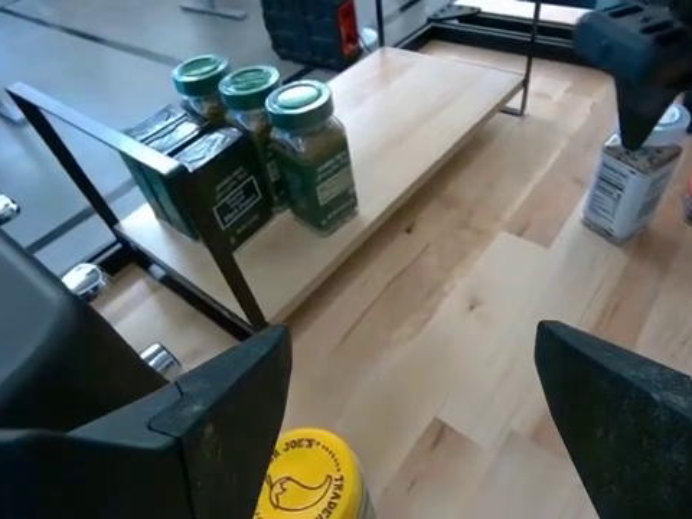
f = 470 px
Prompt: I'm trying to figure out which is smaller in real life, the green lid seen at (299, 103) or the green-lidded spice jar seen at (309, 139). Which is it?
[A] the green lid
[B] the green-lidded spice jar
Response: [A]

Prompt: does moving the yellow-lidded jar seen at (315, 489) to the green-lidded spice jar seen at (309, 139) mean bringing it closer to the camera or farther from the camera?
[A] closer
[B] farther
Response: [B]

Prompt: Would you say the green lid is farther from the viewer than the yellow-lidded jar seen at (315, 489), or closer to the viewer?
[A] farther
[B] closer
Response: [A]

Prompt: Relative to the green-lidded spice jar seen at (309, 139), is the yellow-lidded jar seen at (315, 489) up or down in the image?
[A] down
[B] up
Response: [A]

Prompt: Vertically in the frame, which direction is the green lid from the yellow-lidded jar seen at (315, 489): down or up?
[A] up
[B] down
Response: [A]

